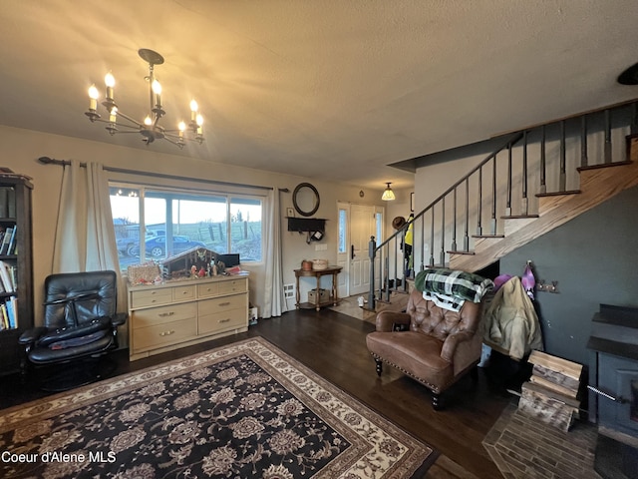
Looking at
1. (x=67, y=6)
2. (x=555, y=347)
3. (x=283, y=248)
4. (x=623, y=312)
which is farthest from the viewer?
(x=283, y=248)

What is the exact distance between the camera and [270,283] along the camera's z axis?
14.6 feet

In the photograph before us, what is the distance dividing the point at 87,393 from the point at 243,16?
318cm

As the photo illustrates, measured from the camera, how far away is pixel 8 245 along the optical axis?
249cm

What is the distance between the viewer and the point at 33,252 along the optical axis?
2719 mm

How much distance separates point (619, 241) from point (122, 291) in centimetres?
510

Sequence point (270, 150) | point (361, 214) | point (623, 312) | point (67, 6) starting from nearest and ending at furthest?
point (67, 6), point (623, 312), point (270, 150), point (361, 214)

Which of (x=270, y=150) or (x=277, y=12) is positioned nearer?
(x=277, y=12)

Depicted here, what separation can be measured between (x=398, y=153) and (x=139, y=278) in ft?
12.2

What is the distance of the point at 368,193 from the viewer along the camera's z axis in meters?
6.18

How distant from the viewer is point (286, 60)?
5.25 ft

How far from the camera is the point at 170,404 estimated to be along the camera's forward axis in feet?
7.06

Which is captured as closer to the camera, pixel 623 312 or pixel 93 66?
pixel 93 66

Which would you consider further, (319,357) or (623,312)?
(319,357)

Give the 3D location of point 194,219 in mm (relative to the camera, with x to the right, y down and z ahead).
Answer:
(-1899, -313, 3887)

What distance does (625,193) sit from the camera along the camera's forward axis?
2096 millimetres

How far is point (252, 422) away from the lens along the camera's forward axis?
1.96 m

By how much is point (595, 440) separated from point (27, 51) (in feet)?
14.6

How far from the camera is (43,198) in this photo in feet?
9.14

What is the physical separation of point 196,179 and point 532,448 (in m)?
4.47

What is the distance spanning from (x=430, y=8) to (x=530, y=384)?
9.19 ft

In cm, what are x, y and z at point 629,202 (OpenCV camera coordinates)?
(254, -31, 208)

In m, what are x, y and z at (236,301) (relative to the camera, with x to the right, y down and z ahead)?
(-1.21, 0.92, 3.74)
